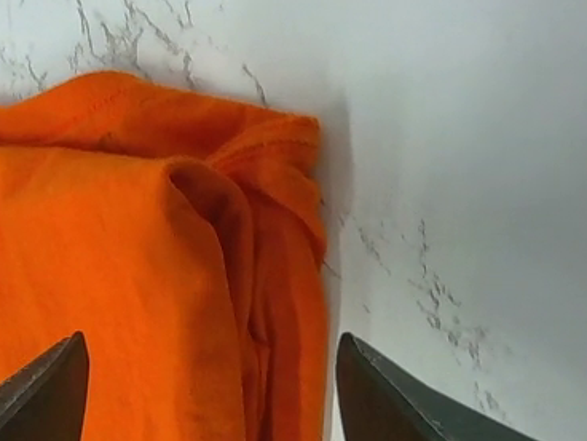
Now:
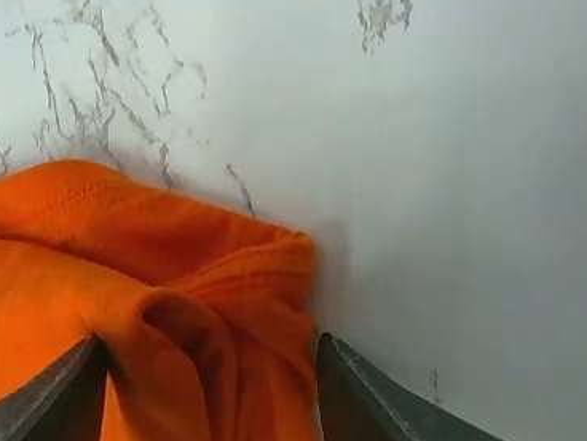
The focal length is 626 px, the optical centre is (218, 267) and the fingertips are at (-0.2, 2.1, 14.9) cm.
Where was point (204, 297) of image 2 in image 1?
[225, 167]
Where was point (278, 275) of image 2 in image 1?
[290, 143]
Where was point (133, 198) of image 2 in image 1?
[162, 96]
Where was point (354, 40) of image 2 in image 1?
out of view
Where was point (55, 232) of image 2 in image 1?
[92, 132]
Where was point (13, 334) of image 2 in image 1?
[55, 223]
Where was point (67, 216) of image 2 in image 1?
[104, 116]
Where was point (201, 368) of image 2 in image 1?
[221, 233]
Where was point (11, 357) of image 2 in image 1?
[54, 245]
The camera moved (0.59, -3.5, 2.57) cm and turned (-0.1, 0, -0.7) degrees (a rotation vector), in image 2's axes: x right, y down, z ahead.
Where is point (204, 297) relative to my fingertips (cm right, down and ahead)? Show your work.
Same point in image 1: (225, 167)
Lens distortion: small
Corrected for the turn = (225, 167) rotated by (0.1, 0, 0.7) degrees = (226, 166)
Shift in y = 166 - 297 = -131 px
Pixels from centre = 166 - 267 = -101 px
Depth = (focal length * move down - pixels from centre * move ahead) / shift = (626 * (-3.5) - (-101) * 2.57) / (-131) = (-2191 - (-259.57)) / (-131) = -1931.43 / (-131) = 14.7 cm
Right of the camera = (x - centre x) * depth / focal length = (204 - 218) * 14.7 / 626 = -0.3 cm
Down from the camera = (y - centre y) * depth / focal length = (297 - 267) * 14.7 / 626 = 0.7 cm
Offset = (right, down, depth) - fingertips = (-0.3, 0.7, 14.7) - (-0.2, 2.1, 14.9) = (-0.1, -1.4, -0.2) cm
Between the fingers? maybe
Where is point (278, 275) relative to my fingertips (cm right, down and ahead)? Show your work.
Same point in image 1: (290, 143)
Lens distortion: small
Corrected for the turn = (290, 143) rotated by (0.1, 0, 0.7) degrees = (292, 143)
Shift in y = 143 - 275 = -132 px
Pixels from centre = 143 - 267 = -124 px
Depth = (focal length * move down - pixels from centre * move ahead) / shift = (626 * (-3.5) - (-124) * 2.57) / (-132) = (-2191 - (-318.68)) / (-132) = -1872.32 / (-132) = 14.2 cm
Right of the camera = (x - centre x) * depth / focal length = (278 - 218) * 14.2 / 626 = 1.4 cm
Down from the camera = (y - centre y) * depth / focal length = (275 - 267) * 14.2 / 626 = 0.2 cm
Offset = (right, down, depth) - fingertips = (1.4, 0.2, 14.2) - (-0.2, 2.1, 14.9) = (1.6, -1.9, -0.7) cm
Between the fingers? maybe
